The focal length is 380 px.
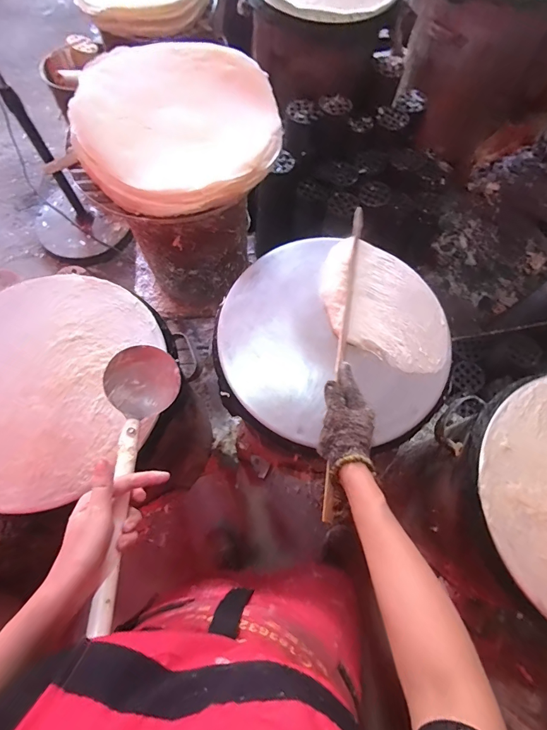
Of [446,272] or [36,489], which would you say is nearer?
[36,489]

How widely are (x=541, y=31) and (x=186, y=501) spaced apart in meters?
1.859

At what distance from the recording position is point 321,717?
0.795ft

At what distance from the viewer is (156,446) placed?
1.915 feet

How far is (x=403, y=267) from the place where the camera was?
681mm

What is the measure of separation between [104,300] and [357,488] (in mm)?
503

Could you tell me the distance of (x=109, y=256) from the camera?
1.575 m

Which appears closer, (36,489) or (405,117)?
(36,489)

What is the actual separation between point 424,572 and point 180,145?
791mm

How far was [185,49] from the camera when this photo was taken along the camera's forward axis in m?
0.762

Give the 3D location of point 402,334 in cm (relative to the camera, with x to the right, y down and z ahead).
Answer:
(21.0, -5.0, 62.0)

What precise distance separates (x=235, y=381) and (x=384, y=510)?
0.954 feet

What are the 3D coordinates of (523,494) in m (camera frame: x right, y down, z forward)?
(0.348, 0.181, 0.528)

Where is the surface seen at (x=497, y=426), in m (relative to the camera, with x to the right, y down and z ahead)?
(0.335, 0.091, 0.568)

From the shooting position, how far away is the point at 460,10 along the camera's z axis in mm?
1019

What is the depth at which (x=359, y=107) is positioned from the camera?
116.0cm

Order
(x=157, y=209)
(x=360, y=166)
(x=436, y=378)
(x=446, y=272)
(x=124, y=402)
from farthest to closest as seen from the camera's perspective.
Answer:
(x=446, y=272) > (x=360, y=166) > (x=157, y=209) > (x=436, y=378) > (x=124, y=402)

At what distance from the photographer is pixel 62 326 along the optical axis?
62.6 cm

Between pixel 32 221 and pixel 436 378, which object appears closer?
pixel 436 378

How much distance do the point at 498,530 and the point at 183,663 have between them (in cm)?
43.2

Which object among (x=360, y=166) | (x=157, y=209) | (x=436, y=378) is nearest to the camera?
(x=436, y=378)

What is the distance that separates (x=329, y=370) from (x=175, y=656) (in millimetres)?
405

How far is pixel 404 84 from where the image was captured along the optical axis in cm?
128.9
